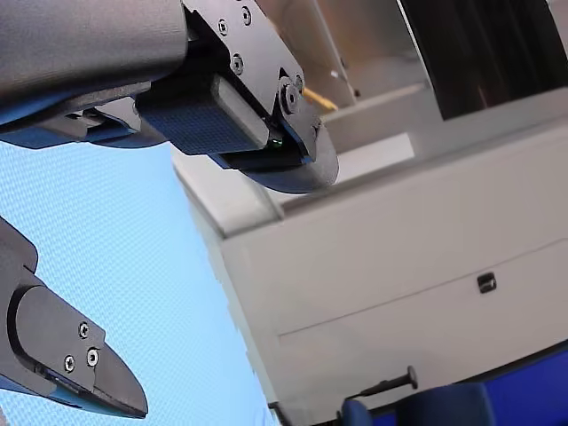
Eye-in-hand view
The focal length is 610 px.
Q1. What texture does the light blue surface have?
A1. It has a fine, regular mesh-like texture.

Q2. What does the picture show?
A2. It shows a tilted close view of a robot gripper's grey fingers in front of a light blue textured surface and a large off-white structure.

Q3. Estimate the camera's range to the spot at pixel x=378, y=30. (in centimetres) Answer in JSON.
A3. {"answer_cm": 239}

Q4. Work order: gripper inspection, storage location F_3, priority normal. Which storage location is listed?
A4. F_3

Q5. Using depth, how far is the spot at pixel x=317, y=304 from the spot at pixel x=343, y=226 (centimetres)? Answer in JSON.
A5. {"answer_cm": 36}

Q6. Quick one: depth of the point at pixel x=399, y=257 (centimetres)? Answer in JSON.
A6. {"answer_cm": 242}

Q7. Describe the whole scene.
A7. Two dark grey gripper fingers with visible screws reach in from the left, over a light blue surface. Beyond them is a large off-white area with thin seams and a small dark fitting, seen at a tilt. A dark panel is at the top right and something bright blue is at the bottom right.

